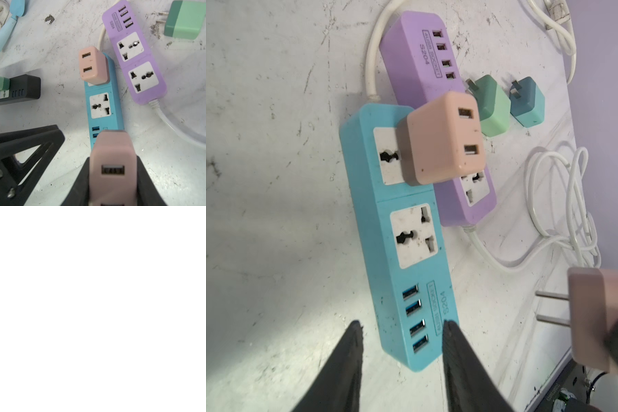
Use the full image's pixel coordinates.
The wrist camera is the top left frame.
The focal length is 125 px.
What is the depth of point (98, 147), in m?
0.07
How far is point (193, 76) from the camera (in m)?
0.18
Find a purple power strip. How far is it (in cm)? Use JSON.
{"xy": [134, 51], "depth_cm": 18.6}
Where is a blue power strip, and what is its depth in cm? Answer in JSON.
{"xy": [103, 102], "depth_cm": 19.4}
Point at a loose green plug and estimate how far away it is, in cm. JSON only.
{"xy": [184, 19], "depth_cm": 17.0}
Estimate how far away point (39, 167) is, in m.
0.14
